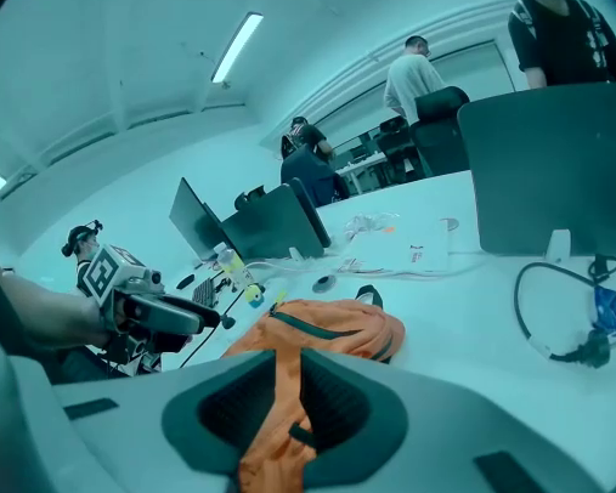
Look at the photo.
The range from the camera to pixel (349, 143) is 321.5 centimetres.
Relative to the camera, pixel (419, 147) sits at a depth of 98.0 centimetres.
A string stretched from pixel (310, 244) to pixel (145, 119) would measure 381.8 centimetres.
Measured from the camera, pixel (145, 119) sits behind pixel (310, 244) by 150.4 centimetres.
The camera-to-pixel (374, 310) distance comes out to 23.5 centimetres.
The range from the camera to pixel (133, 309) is 16.4 centimetres.
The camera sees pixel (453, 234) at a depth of 36.2 centimetres.
